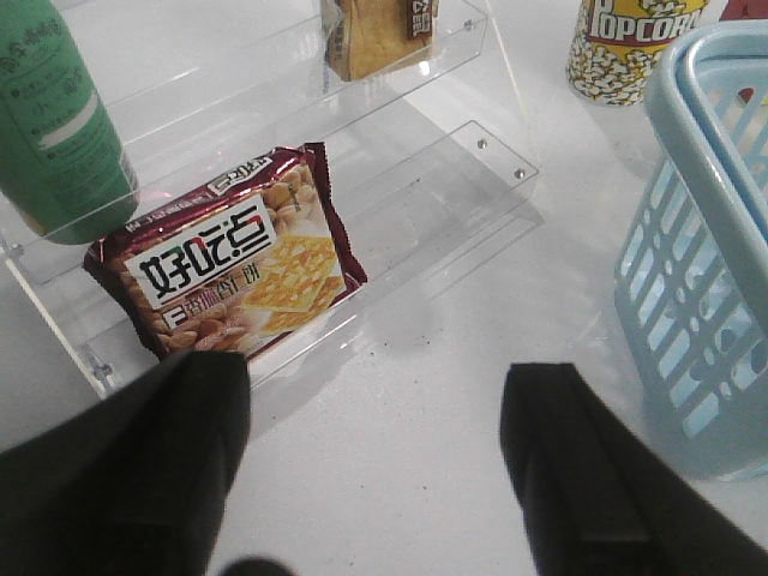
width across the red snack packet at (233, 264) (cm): 13.7
